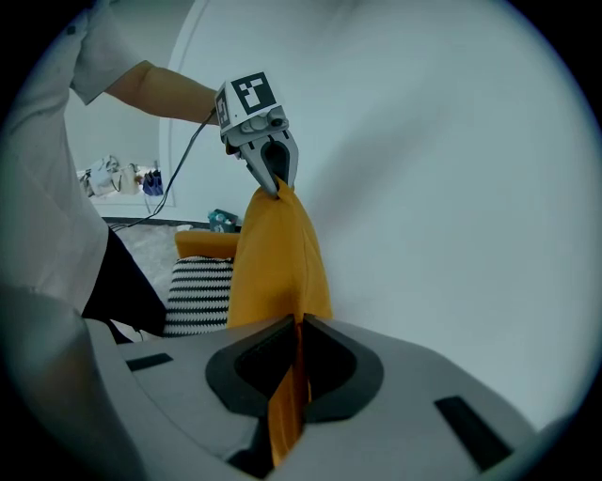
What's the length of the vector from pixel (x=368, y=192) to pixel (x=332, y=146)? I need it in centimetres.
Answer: 29.2
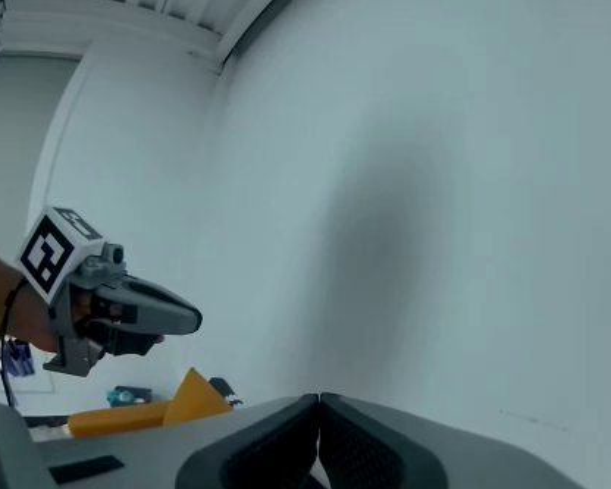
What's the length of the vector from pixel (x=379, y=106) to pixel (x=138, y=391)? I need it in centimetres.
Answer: 181.8
